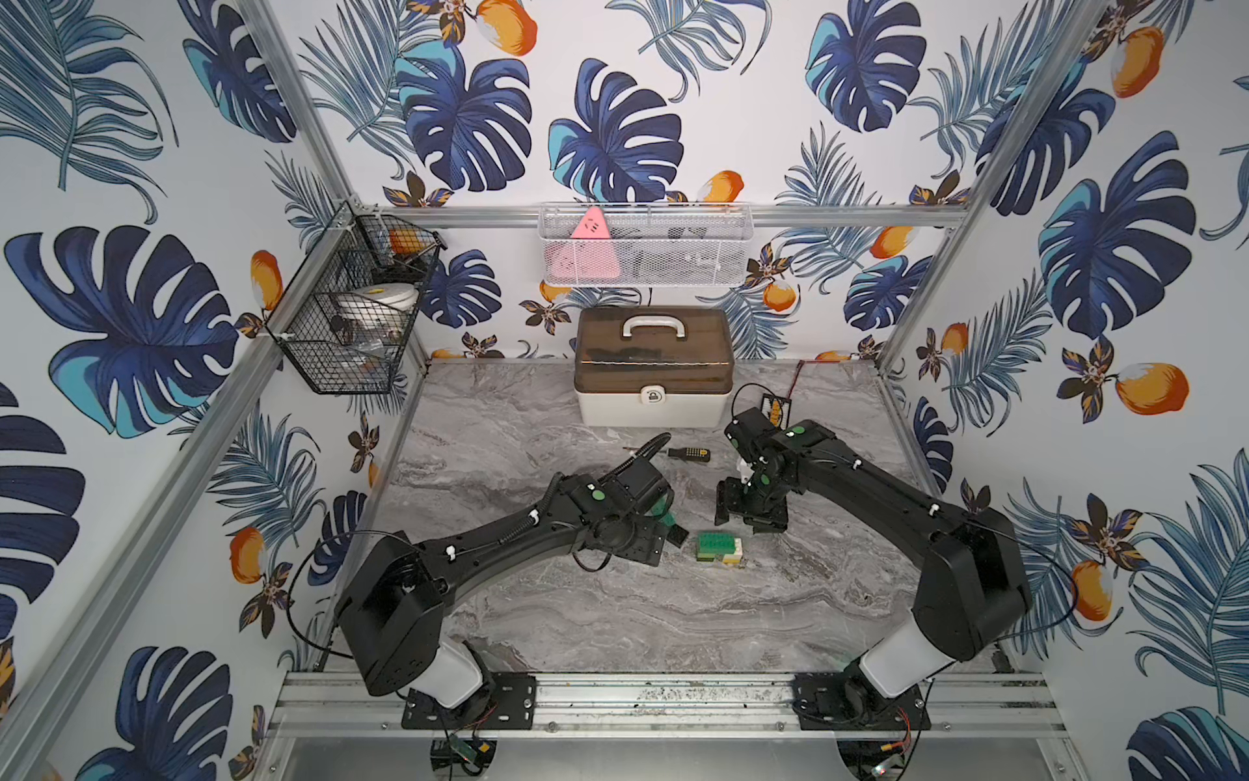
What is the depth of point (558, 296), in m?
1.132
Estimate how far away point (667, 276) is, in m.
0.925
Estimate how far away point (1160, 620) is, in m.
0.605
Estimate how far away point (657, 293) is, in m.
1.118
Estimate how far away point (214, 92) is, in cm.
65.3
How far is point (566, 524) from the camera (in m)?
0.542
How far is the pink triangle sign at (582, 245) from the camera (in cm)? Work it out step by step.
Physical size ≈ 12.2 cm
Edges: (582, 211), (582, 279)
Apparent size = 279 - 211 = 68 px
Focal length ≈ 490 px
Distance = focal length × physical size / apparent size = 490 × 12.2 / 68 = 87.9 cm
